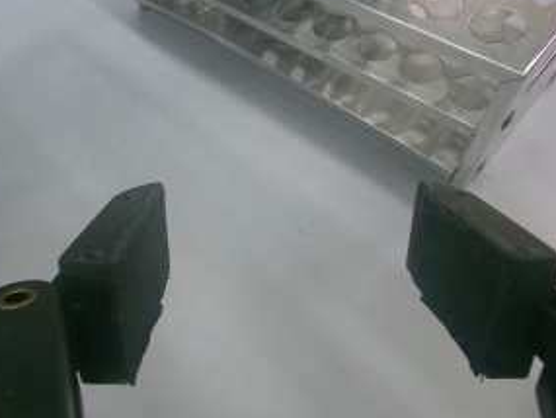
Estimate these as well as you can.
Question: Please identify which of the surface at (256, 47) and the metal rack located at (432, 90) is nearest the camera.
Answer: That's the metal rack located at (432, 90).

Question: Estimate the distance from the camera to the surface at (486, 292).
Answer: The depth is 7.8 centimeters.

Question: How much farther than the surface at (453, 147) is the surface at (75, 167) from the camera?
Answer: 4.2 centimeters more distance.

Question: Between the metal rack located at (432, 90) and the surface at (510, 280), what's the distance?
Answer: Somewhere around 11.8 centimeters.

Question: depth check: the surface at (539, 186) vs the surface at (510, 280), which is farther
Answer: The farther one is the surface at (539, 186).

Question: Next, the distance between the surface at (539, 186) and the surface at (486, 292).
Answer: About 14.7 centimeters, straight-line.

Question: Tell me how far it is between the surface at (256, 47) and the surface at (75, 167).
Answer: 11.9 centimeters

